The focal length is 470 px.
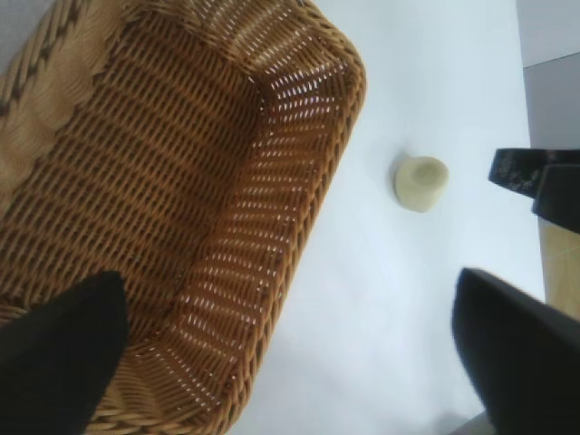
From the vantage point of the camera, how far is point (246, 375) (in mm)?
270

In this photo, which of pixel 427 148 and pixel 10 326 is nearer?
pixel 10 326

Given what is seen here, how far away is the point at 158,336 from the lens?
324 millimetres

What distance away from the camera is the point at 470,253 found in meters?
0.573

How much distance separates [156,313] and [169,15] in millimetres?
208

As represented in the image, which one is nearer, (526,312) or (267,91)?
(526,312)

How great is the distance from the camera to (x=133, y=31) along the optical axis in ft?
1.049

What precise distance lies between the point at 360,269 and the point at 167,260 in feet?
0.672

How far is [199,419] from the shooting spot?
0.255 meters

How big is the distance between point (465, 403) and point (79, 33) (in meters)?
0.549

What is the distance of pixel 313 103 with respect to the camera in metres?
0.354

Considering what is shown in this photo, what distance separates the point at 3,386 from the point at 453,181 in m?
0.541

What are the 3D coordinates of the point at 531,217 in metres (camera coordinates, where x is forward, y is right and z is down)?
(0.661, 0.331, 0.017)

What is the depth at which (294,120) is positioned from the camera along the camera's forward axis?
0.363 meters

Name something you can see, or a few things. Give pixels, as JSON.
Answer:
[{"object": "tan strip", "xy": [557, 263]}]

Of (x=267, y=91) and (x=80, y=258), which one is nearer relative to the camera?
(x=80, y=258)

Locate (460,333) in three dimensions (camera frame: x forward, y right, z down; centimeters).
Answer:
(12.1, 4.2, 3.3)

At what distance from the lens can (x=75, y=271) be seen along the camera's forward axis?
11.54 inches
